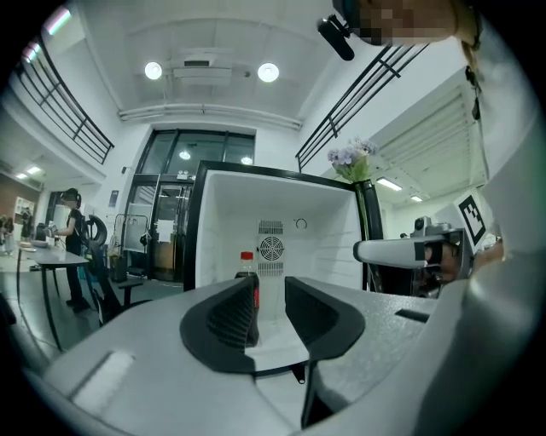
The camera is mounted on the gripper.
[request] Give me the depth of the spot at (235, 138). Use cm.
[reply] roughly 354.6 centimetres
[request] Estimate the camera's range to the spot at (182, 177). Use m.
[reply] roughly 2.950 metres
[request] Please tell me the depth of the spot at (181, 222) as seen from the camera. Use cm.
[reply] roughly 279.9 centimetres
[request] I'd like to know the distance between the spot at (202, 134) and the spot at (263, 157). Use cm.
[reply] roughly 217.1 centimetres
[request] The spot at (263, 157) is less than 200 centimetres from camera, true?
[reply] no
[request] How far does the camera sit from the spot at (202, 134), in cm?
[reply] roughly 330.6 centimetres
